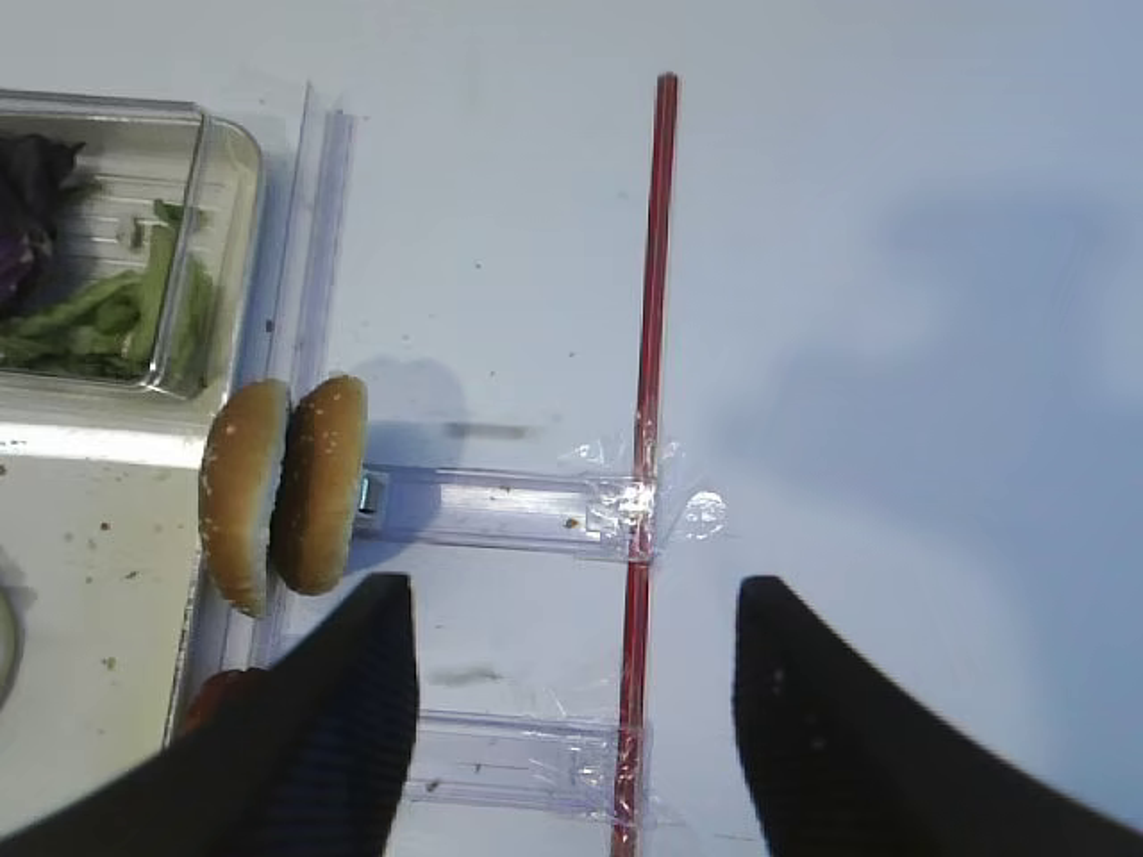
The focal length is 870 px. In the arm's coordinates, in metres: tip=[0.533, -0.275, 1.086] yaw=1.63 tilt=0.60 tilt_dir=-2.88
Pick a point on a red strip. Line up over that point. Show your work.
Red strip: at (629, 766)
Going straight down, the gripper lands at: (653, 605)
Gap right in the picture ≈ -0.011 m
Gap up in the picture ≈ -0.068 m
Picture right, in the arm's axes = (cos(yaw), sin(yaw)) = (cos(1.63), sin(1.63)) = (-0.059, 0.998)
Picture up, in the arm's axes = (-sin(yaw), cos(yaw)) = (-0.998, -0.059)
Move = gap right * picture right + gap up * picture up = -0.011 * (-0.059, 0.998) + (-0.068) * (-0.998, -0.059) = (0.069, -0.007) m
Target = tip + move = (0.533, -0.275) + (0.069, -0.007) = (0.602, -0.282) m
Length of the move = sqrt(0.069^2 + (-0.007)^2) = 0.069 m
Lined up to begin with (within 0.02 m)? 0.069 >= 0.02, so no
